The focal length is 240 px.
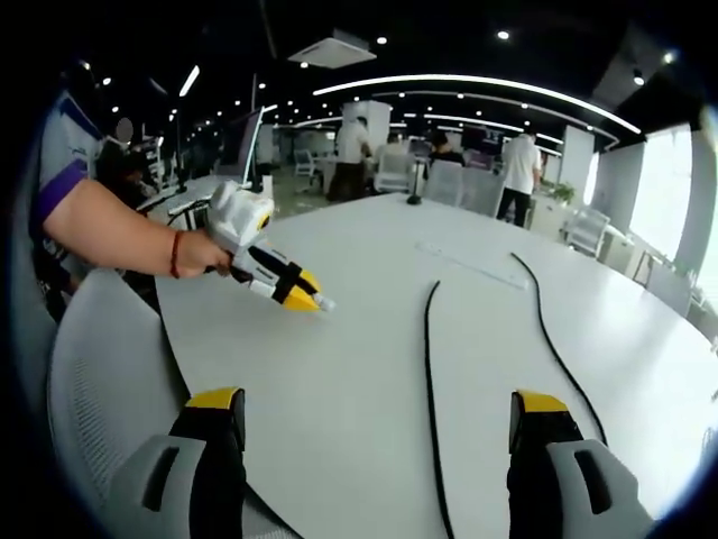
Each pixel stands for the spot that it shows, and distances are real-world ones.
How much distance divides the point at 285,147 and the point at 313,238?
5.58 m

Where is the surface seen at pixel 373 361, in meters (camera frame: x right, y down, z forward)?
(0.006, 0.103, 0.292)

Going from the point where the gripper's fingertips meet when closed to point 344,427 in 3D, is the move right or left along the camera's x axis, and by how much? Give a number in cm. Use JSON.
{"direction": "left", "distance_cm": 2.8}

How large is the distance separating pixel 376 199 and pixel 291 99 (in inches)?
221.82

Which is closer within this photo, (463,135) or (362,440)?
(362,440)

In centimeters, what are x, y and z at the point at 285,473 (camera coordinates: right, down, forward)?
(-7.8, 18.1, 15.8)

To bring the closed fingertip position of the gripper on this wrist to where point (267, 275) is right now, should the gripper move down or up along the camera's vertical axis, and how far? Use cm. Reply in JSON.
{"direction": "up", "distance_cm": 6.7}

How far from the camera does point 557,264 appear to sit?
60.4 centimetres

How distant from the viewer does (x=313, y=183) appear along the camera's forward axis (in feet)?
15.30

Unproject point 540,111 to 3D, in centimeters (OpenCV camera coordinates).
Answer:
(374.6, -366.9, 316.4)

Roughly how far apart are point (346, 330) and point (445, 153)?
254.9cm

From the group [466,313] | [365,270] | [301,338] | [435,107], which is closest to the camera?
[301,338]

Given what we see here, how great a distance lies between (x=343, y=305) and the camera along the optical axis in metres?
0.39

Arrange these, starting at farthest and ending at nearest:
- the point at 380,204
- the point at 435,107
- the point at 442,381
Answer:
1. the point at 435,107
2. the point at 380,204
3. the point at 442,381

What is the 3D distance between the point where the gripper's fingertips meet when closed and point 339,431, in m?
0.13

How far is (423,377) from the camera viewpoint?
27.1 cm

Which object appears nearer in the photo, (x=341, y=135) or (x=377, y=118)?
(x=341, y=135)

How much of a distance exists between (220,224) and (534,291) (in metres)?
0.61

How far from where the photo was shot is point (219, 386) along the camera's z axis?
0.23 meters

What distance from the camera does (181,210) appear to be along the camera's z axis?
479mm

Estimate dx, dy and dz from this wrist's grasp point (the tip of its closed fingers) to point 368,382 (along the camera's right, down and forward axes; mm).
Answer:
(-4, 59, 139)

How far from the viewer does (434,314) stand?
0.38m

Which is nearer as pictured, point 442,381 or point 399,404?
point 399,404

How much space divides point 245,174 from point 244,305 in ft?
1.44

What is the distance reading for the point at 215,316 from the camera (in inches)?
13.28

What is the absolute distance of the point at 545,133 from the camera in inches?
146.49

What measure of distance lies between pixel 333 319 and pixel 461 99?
5901 millimetres
